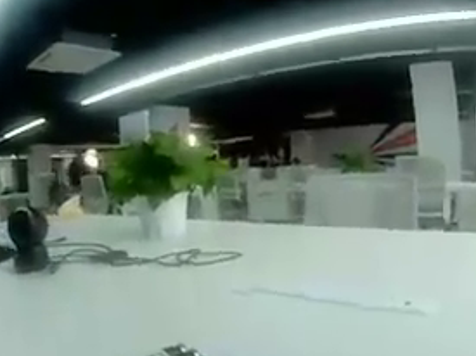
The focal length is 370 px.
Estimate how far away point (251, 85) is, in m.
5.213
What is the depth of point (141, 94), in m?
5.344
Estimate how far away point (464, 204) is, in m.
2.307
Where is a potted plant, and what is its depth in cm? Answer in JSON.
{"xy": [156, 171], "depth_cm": 99.0}
